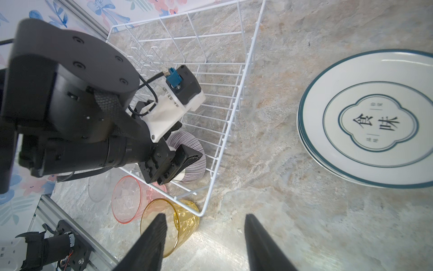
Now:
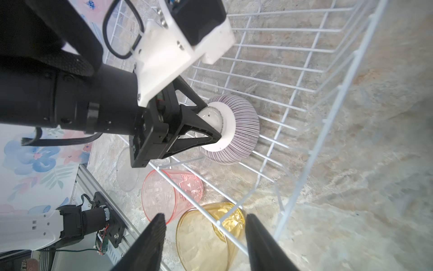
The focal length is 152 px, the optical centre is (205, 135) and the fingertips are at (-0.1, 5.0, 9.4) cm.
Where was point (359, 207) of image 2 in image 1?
[266, 184]
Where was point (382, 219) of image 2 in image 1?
[278, 189]
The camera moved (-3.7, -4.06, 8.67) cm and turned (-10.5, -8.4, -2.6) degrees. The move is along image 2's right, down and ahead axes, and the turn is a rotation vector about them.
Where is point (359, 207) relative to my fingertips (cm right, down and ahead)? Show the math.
Same point in image 1: (266, 184)
Lens distortion: small
With the camera's turn undone = (266, 184) rotated by (10.5, 8.4, 2.6) degrees = (288, 160)
Parallax in x = 288 − 359 = -71 px
Pixels from centre = 288 − 205 = 83 px
Depth = (focal length × move right − pixels from centre × move ahead) ÷ parallax = (152 × (-3.7) − 83 × 8.67) ÷ (-71) = (-562.4 − 719.61) ÷ (-71) = -1282.01 ÷ (-71) = 18.1 cm
Right of the camera ≈ 18.5 cm
Down from the camera ≈ 8.0 cm
From the fingertips = (right, down, depth) − fingertips = (18.5, 8.0, 18.1) − (-0.1, 5.0, 9.4) = (18.6, 3.0, 8.7) cm
Between the fingers? no
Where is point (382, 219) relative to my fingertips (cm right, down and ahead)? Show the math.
Same point in image 1: (278, 189)
Lens distortion: small
With the camera's turn undone = (278, 189) rotated by (10.5, 8.4, 2.6) degrees = (301, 166)
Parallax in x = 301 − 382 = -81 px
Pixels from centre = 301 − 205 = 96 px
Depth = (focal length × move right − pixels from centre × move ahead) ÷ parallax = (152 × (-3.7) − 96 × 8.67) ÷ (-81) = (-562.4 − 832.32) ÷ (-81) = -1394.72 ÷ (-81) = 17.2 cm
Right of the camera ≈ 20.1 cm
Down from the camera ≈ 8.9 cm
From the fingertips = (right, down, depth) − fingertips = (20.1, 8.9, 17.2) − (-0.1, 5.0, 9.4) = (20.2, 3.9, 7.8) cm
Between the fingers? no
